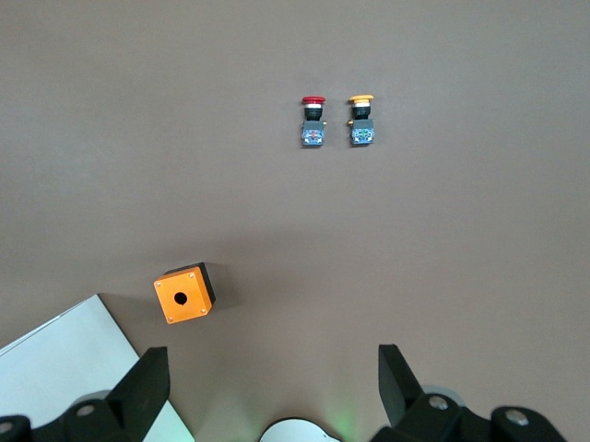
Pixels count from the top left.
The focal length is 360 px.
Would you say the spot at (18,124) sits under 1000 millimetres away from the camera?
=> yes
Checking: how far is the spot at (353,148) from my camera right now? A rough figure will do.
=> ~609 millimetres
camera to the spot at (67,162) distance pls
A rough figure will do.
=> ~617 millimetres
